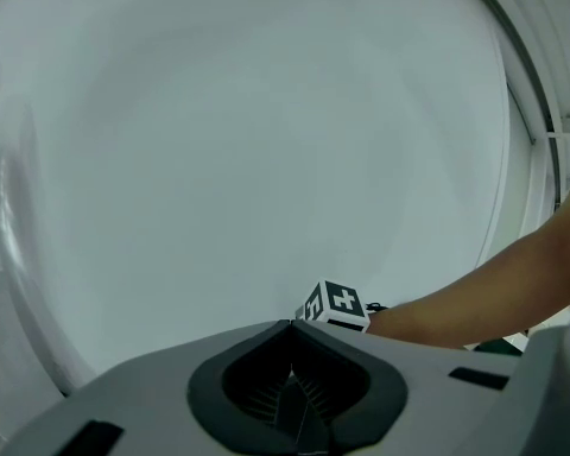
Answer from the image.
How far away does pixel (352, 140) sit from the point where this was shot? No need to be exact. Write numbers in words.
thirty centimetres
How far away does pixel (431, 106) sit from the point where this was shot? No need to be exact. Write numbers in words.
thirty-two centimetres
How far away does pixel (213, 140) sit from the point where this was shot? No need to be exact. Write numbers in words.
twenty-six centimetres
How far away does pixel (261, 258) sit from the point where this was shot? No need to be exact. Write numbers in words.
thirty-two centimetres
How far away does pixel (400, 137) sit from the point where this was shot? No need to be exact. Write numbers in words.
thirty-one centimetres
